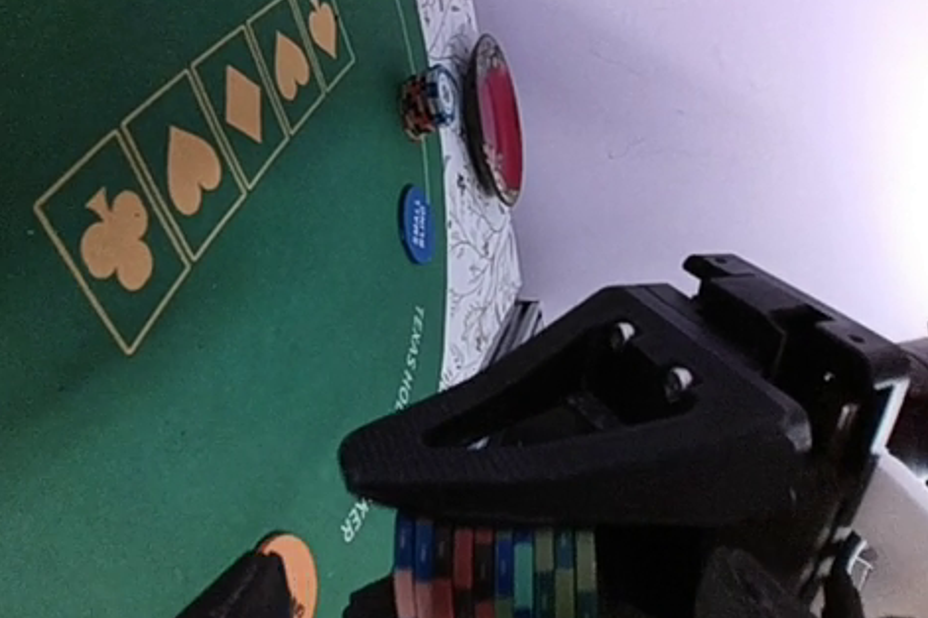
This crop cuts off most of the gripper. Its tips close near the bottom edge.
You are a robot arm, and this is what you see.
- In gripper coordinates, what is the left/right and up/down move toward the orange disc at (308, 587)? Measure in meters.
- 0.078 m to the left, 0.147 m down
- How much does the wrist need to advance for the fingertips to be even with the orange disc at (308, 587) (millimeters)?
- 101 mm
